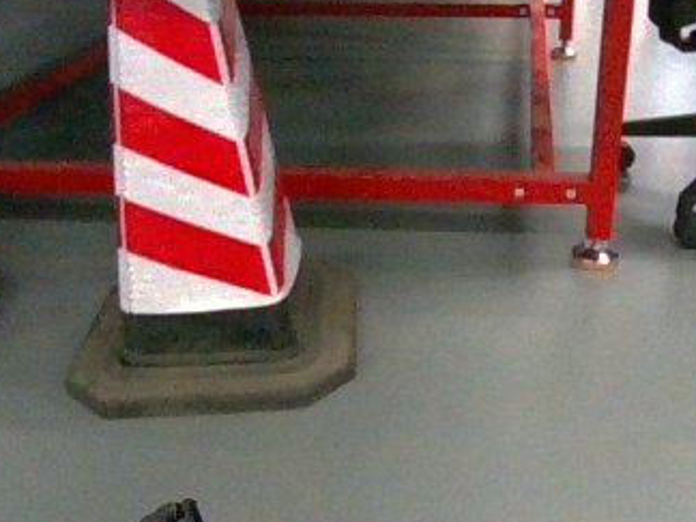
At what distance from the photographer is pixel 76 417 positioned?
1.11 metres

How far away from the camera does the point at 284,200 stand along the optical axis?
121.5 cm

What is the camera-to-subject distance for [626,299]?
50.16 inches

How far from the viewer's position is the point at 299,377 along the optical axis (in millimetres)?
1103

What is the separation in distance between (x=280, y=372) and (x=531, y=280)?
0.46 meters

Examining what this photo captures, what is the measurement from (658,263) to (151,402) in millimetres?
821

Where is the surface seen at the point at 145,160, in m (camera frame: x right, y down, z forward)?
(-0.232, -0.115, 1.061)

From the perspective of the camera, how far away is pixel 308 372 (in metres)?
1.11

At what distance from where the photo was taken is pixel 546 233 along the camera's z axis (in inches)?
59.23

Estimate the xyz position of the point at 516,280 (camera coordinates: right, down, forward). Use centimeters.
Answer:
(26.9, 3.1, 135.4)

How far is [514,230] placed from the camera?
1.51 m

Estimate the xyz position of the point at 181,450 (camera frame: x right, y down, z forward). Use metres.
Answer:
(-0.193, 0.225, 1.039)

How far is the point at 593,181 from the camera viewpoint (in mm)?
1314

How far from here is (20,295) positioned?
1.41 m
